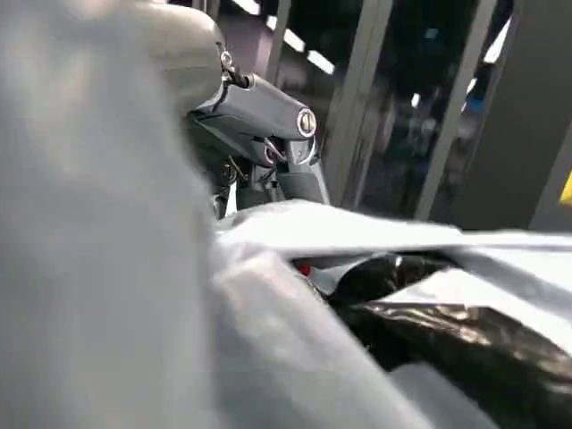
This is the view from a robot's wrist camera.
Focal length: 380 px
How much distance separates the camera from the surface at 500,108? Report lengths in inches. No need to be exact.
about 9 inches
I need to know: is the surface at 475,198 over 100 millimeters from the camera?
yes
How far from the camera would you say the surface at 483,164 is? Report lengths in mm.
about 253 millimeters
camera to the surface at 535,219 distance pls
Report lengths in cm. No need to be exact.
about 24 centimeters
